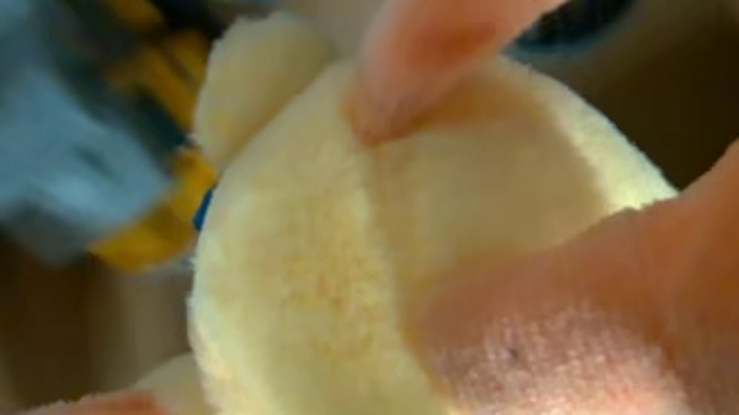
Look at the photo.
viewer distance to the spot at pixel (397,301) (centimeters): 8
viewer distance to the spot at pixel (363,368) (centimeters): 9
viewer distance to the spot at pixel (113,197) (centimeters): 16
